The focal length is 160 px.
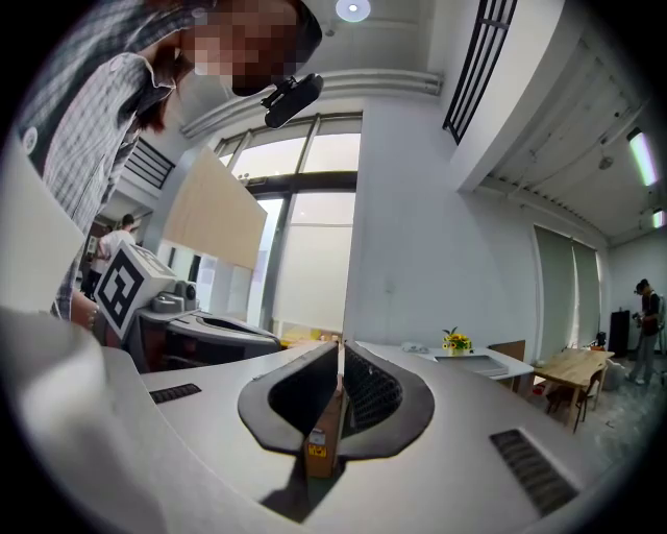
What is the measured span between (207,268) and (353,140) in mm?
3050

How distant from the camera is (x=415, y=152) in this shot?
1583mm

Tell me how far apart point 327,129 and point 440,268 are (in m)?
2.905

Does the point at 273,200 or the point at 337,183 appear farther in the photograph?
the point at 273,200

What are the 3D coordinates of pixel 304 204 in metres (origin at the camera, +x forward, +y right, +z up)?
(2.016, -0.458, 0.819)

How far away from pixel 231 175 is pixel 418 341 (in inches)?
80.55

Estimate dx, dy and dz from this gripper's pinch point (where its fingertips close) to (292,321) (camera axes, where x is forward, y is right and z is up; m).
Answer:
(1.613, -0.529, -0.591)

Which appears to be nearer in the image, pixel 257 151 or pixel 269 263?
pixel 269 263

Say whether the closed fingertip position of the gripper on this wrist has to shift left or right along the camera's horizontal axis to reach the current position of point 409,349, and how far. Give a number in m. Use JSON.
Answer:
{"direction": "right", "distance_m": 0.500}

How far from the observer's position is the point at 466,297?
4.008 feet

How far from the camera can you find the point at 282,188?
202.2cm

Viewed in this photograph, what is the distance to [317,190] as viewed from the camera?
1.994 m

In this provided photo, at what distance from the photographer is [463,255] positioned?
4.266 ft

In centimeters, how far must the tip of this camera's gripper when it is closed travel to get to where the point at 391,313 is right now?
133.1

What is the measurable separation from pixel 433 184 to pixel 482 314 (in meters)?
1.440

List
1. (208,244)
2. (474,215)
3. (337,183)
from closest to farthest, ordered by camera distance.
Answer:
(208,244) < (474,215) < (337,183)

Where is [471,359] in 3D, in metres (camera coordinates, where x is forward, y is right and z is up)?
(0.718, 0.821, -0.580)

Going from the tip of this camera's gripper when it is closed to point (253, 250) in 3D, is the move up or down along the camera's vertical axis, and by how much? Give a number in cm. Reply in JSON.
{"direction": "up", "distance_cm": 20.3}

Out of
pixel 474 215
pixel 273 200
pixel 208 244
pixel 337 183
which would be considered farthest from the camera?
pixel 273 200

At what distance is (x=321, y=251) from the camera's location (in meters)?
1.822

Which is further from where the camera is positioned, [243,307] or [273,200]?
[273,200]

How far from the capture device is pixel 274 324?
1.744 m

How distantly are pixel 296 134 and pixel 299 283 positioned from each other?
275.8cm

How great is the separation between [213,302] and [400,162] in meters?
2.447

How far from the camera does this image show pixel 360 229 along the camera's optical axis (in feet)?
4.850

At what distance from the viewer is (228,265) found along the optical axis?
123.3cm

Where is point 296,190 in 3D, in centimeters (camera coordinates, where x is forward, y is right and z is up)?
(201.1, -58.4, 103.9)
